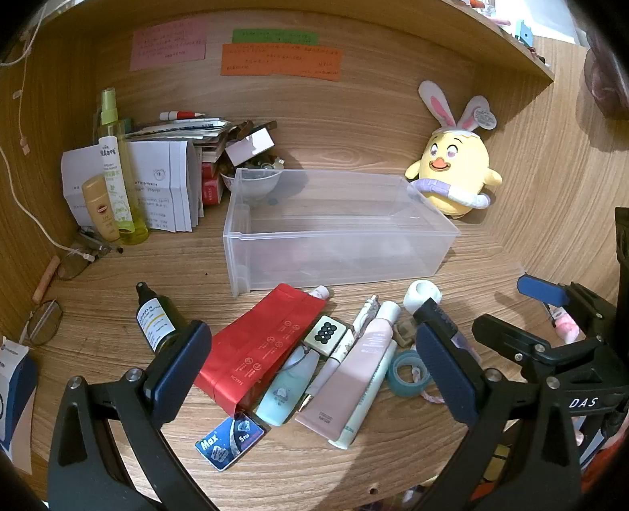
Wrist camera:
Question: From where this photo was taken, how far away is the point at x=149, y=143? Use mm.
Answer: 231

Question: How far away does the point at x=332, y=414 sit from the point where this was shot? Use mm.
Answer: 148

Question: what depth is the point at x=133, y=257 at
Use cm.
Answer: 26.6

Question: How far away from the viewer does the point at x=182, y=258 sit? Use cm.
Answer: 27.8

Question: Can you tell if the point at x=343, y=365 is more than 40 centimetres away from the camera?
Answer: no

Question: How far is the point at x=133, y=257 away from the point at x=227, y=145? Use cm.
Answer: 21.8

